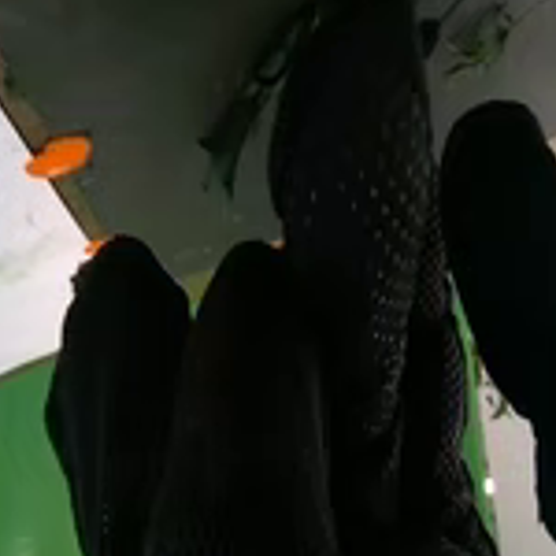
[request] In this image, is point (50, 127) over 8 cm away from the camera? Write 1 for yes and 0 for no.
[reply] 1
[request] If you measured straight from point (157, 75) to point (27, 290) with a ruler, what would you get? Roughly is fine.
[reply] 16 cm.
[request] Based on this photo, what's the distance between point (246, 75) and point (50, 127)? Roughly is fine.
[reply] 6 cm.
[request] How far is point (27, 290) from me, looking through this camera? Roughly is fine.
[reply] 24 cm.
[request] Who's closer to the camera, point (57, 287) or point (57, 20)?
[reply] Point (57, 20).
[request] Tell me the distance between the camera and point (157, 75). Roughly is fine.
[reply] 13 cm.
